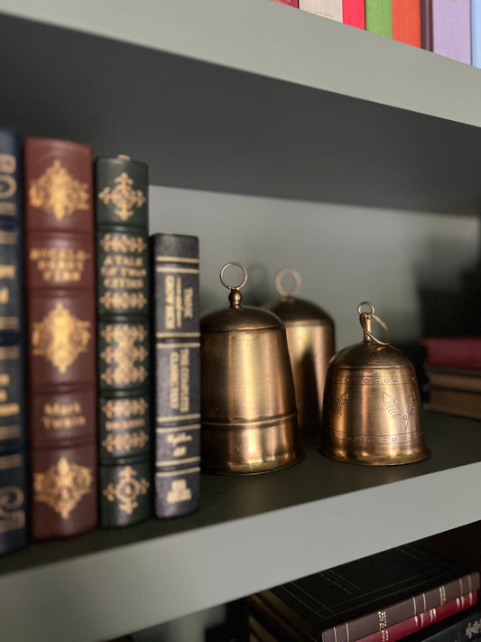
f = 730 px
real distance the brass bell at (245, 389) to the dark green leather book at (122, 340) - 14.2 cm
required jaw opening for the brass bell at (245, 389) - 6.9 cm
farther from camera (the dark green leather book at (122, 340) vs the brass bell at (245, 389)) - The brass bell
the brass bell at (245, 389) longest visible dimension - 16.1 cm
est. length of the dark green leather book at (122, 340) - 22.3 cm
